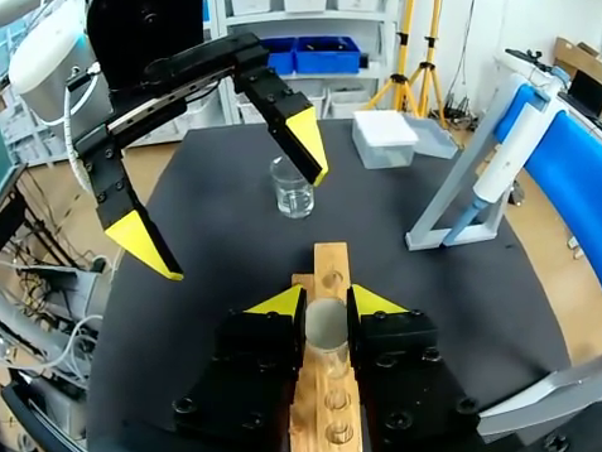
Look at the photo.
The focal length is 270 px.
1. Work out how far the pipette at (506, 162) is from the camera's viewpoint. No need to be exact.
The camera sees the pipette at (506, 162) at a depth of 17 cm.
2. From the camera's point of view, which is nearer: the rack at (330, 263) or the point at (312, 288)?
Comparing the rack at (330, 263) and the point at (312, 288), the smaller distance from the camera belongs to the rack at (330, 263).
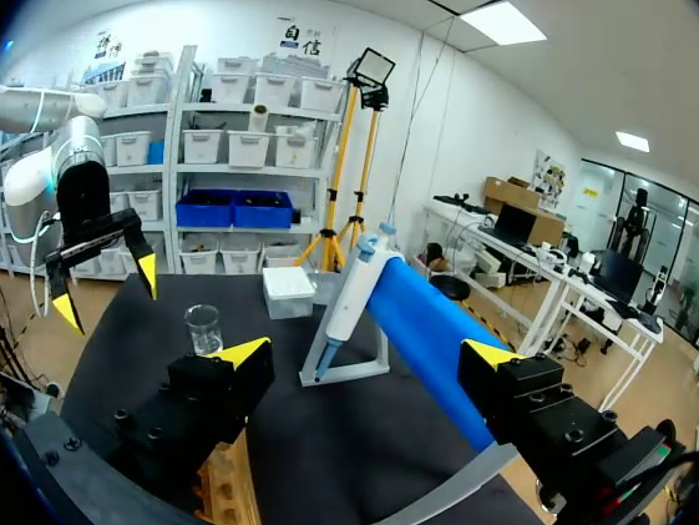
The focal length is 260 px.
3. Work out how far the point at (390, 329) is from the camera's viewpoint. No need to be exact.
The camera sees the point at (390, 329) at a depth of 25 cm.
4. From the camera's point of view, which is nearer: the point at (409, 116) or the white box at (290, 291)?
Comparing the point at (409, 116) and the white box at (290, 291), the smaller distance from the camera belongs to the white box at (290, 291).
